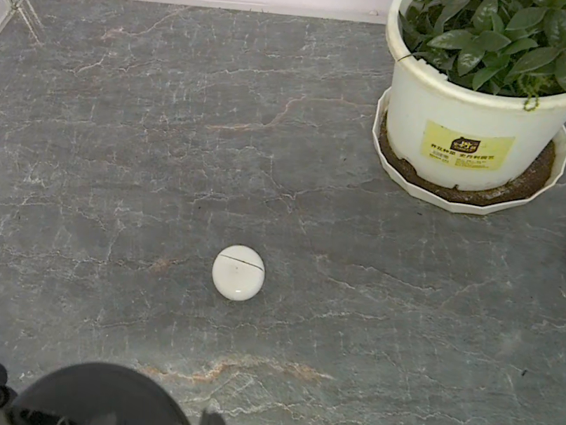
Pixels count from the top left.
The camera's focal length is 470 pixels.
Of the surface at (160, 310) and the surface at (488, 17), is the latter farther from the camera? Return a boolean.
False

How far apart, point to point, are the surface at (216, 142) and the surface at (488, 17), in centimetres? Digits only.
29.0

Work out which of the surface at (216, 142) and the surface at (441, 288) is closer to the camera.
surface at (441, 288)

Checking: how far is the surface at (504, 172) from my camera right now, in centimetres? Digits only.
49.1

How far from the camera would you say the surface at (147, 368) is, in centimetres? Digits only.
43.8

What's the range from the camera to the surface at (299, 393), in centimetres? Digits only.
43.5

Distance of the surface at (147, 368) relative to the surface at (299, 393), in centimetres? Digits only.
13.6

